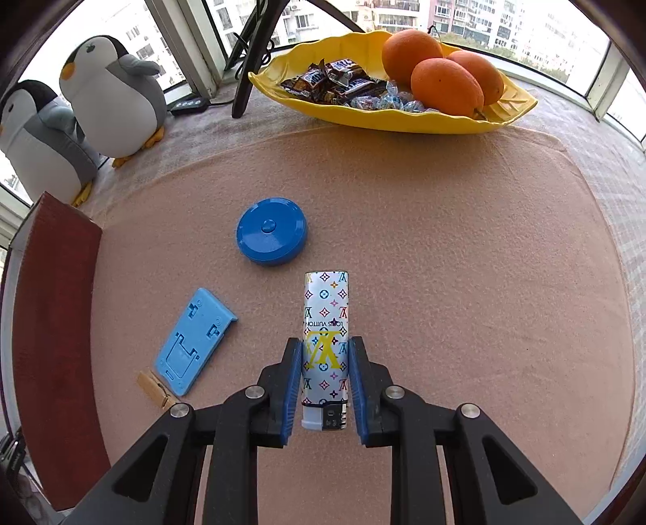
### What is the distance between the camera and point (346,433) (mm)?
about 135 mm

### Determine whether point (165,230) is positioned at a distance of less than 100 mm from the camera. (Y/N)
N

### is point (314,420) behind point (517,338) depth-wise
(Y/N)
N

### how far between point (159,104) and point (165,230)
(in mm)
about 205 mm

